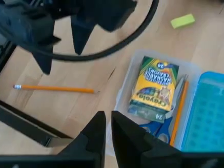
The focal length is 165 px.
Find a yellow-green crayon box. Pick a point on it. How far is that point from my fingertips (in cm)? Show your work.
Where the fingertips would meet: at (109, 119), depth ≈ 10.9 cm
Yellow-green crayon box: at (154, 84), depth ≈ 31.1 cm
Ahead = object depth − fingertip depth = 31.1 − 10.9 = 20.2 cm
Right of the fingertips ≈ 10.4 cm
Down from the fingertips ≈ -3.1 cm
Straight-line distance = √(ahead² + right² + down²) = √(20.2² + 10.4² + (-3.1)²) = 22.9 cm
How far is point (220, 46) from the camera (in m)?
0.36
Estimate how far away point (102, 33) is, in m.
0.39
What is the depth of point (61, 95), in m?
0.36
